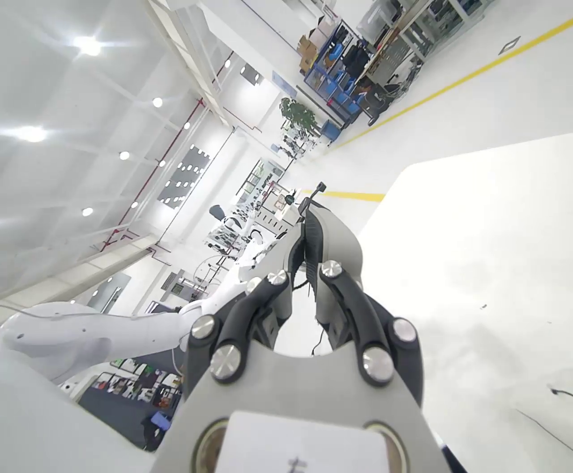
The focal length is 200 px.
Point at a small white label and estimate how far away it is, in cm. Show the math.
Pixel: (259, 442)
Edge pixels: (224, 442), (384, 442)
Apparent size = 384 − 224 = 160 px
Actual size ≈ 3.7 cm
Depth = focal length × actual size / apparent size = 200 × 3.7 / 160 = 4.6 cm
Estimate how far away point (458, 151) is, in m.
1.600
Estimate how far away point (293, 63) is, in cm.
441.4
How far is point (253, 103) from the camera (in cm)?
654.7
